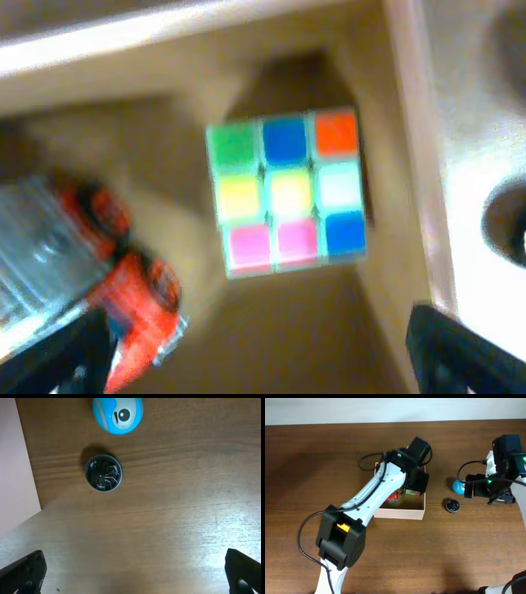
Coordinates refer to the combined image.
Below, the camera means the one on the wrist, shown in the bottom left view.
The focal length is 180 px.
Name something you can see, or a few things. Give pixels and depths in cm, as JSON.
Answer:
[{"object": "smooth blue ball", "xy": [117, 413], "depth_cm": 18.8}]

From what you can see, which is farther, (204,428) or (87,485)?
(87,485)

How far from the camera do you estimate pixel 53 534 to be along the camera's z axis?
1.002 ft

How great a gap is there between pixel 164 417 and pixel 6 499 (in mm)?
231

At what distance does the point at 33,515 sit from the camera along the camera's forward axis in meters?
0.27

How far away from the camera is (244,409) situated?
23.0 cm

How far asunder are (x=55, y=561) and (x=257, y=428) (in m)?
0.38

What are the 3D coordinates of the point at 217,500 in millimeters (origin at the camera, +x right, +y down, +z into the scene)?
(132, 7, 267)

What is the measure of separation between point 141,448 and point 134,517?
4.22 inches

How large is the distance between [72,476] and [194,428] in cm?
19.0

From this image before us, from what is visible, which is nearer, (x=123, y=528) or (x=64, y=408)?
(x=64, y=408)

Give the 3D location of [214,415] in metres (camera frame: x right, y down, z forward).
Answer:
(0.112, -0.108, 0.234)

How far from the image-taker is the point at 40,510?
29.1 centimetres

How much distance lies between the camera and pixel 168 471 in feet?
0.85

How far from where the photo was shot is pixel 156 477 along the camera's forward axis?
26.4 centimetres

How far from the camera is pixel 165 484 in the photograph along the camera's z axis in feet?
0.87

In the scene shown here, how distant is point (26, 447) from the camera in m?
0.26

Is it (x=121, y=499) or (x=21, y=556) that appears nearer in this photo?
(x=121, y=499)
